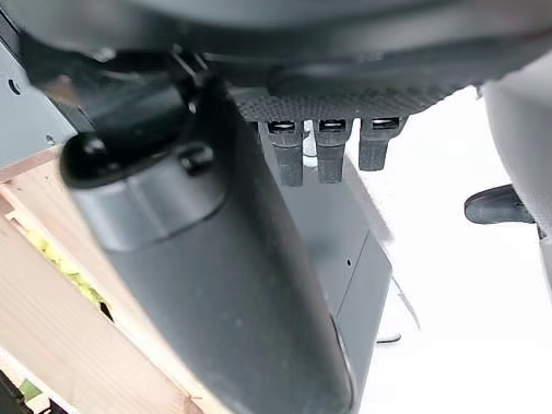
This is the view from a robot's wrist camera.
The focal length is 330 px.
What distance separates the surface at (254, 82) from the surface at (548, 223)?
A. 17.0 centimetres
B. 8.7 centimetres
A.
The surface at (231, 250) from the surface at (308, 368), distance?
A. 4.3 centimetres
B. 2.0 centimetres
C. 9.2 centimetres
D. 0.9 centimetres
A.
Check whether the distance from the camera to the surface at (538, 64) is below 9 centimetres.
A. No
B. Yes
A.
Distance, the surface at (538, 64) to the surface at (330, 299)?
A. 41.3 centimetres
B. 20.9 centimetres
A.
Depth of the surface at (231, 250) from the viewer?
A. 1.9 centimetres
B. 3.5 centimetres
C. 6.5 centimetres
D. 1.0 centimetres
C.
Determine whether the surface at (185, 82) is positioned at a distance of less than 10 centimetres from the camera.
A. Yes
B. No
A.
